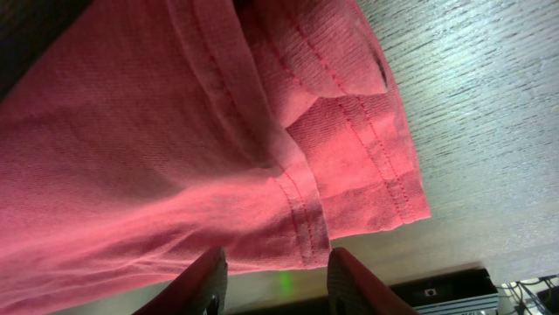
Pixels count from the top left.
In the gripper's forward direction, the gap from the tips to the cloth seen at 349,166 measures 3.9cm.
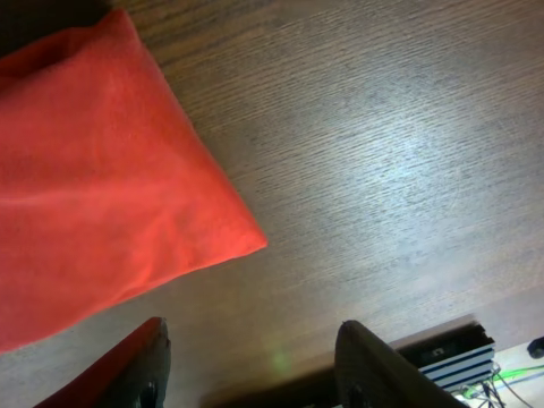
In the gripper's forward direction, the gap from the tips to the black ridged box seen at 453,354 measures 18.4cm.
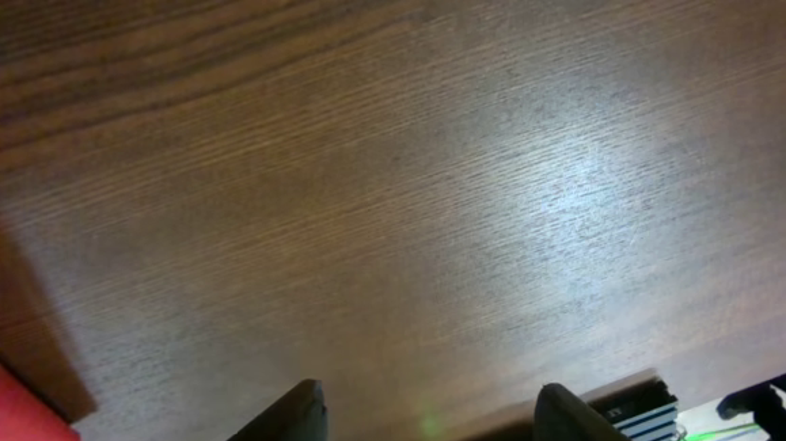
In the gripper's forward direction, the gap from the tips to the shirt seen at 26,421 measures 10.2cm.
